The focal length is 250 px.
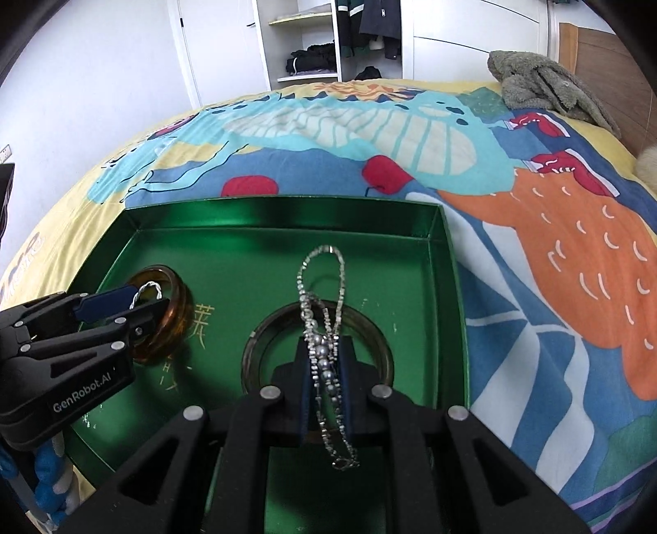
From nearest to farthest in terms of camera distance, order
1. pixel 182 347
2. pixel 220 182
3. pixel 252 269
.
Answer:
pixel 182 347
pixel 252 269
pixel 220 182

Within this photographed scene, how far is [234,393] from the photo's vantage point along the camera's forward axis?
0.118m

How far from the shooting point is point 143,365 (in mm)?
128

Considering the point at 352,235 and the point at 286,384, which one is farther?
the point at 352,235

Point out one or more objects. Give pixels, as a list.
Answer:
- beaded chain (320, 287)
- dark bangle (379, 357)

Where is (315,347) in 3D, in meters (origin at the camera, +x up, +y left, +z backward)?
(-0.031, 0.004, -0.107)

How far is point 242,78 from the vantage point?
1.468 m

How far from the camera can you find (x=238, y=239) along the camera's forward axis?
186mm

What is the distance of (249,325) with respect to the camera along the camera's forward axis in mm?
143

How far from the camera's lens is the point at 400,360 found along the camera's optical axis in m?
0.123

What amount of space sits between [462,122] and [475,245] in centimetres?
35.1

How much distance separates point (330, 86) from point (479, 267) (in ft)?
2.349

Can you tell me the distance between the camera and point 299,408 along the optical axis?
0.234 ft

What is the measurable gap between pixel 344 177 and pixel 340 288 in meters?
0.118

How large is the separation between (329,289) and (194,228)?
13.8 centimetres

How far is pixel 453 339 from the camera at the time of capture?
4.14 inches

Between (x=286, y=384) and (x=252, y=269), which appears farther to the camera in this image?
(x=252, y=269)

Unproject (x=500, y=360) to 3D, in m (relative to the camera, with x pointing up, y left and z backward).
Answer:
(-0.043, -0.091, -0.102)
